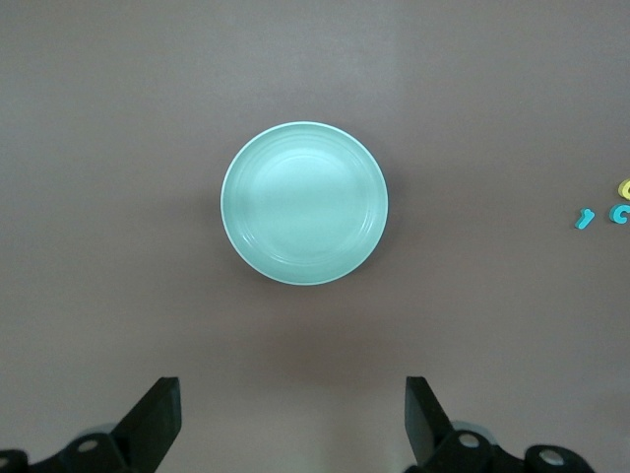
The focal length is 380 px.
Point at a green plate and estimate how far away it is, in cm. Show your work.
Pixel: (305, 191)
Edges: (220, 203), (387, 203)
Apparent span = 387 - 220 = 167 px
True span ≈ 19.7 cm
Depth = focal length × true span / apparent span = 380 × 19.7 / 167 = 44.8 cm
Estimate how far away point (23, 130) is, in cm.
43.9
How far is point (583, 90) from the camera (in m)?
0.45
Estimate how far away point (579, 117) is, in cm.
45.7
